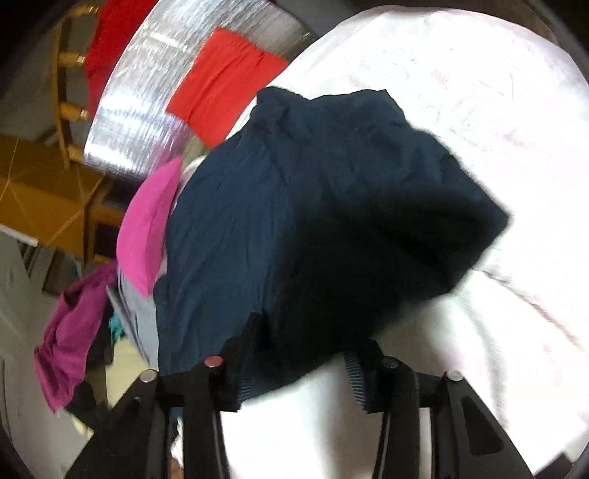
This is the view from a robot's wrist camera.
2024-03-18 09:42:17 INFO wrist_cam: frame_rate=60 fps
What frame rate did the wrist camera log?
60 fps
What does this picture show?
A pair of black grippers is handling a dark navy cloth on a white surface, with colorful fabrics and a shiny silver item nearby.
Which has the larger depth value, the navy garment at pixel (330, 202) or the spot at pixel (258, 443)?
The spot at pixel (258, 443) is deeper.
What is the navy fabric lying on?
A white covered surface
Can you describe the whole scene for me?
Two black gripper arms reach in from the bottom of the view toward a dark navy piece of fabric spread over a white covered surface. Beyond it are a bright pink item, a red cloth and a shiny silver object. Off to the left are a wooden chair-like frame and a pile of colorful cloth, including a magenta piece.
